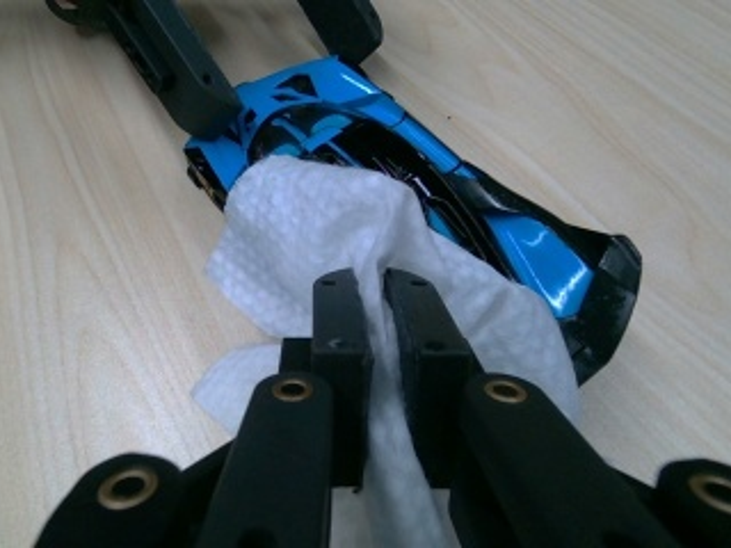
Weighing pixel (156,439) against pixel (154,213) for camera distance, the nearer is pixel (156,439).
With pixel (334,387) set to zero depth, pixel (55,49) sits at 157 mm.
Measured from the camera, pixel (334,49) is 196 mm away.
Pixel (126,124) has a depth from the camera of 198 mm.
